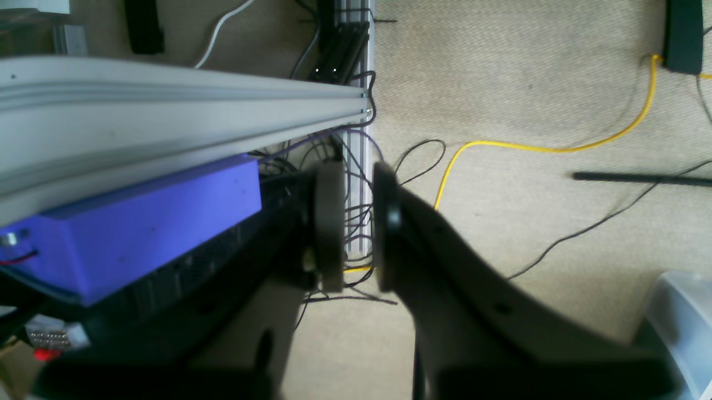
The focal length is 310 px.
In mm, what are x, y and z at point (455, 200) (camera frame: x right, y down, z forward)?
(230, -1, 709)

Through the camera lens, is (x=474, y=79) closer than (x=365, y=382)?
Yes

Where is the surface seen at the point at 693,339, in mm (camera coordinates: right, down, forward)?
(664, 275, 586)

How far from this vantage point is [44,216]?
0.113m

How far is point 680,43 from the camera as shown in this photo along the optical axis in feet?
1.731

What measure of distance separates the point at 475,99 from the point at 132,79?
62.2 centimetres

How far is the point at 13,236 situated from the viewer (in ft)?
0.381

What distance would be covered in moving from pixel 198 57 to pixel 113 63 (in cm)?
70.8

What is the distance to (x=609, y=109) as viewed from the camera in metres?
0.590

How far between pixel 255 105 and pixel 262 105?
0.038 ft

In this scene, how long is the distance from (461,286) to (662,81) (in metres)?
0.776

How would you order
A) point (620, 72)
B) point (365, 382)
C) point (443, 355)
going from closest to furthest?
point (443, 355) → point (620, 72) → point (365, 382)

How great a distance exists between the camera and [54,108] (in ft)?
0.380

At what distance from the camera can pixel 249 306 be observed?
0.202 ft

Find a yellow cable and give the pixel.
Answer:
(534, 147)

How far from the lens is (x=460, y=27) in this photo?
0.596 metres

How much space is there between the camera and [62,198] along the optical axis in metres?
0.122

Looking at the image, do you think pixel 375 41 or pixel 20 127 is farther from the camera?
pixel 375 41
